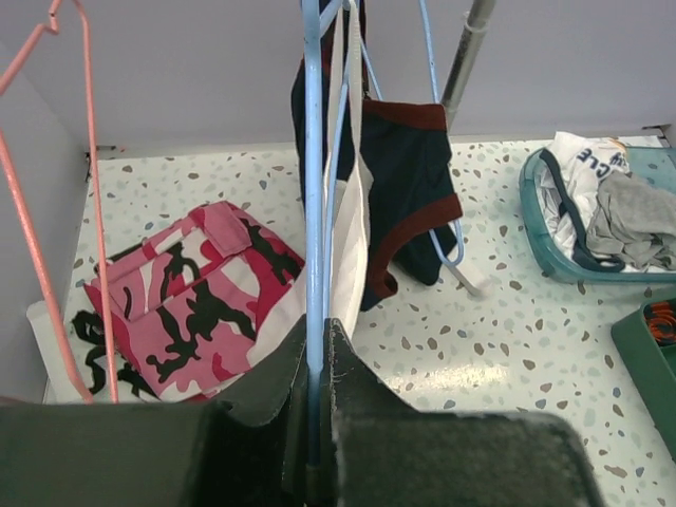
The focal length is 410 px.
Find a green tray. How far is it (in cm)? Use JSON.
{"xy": [651, 363], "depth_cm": 56.8}
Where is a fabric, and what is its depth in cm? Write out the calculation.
Position in the image: (632, 227)
Edges: (629, 262), (648, 183)
Size in pixels = sqrt((648 - 629)**2 + (262 - 183)**2) = 81 px
Actual size ~ 13.0 cm
Distance = focal length * actual size / size in pixels = 410 * 13.0 / 81 = 65.8 cm
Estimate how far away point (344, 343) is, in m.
0.11
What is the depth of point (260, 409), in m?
0.07
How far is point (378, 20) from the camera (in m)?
0.59
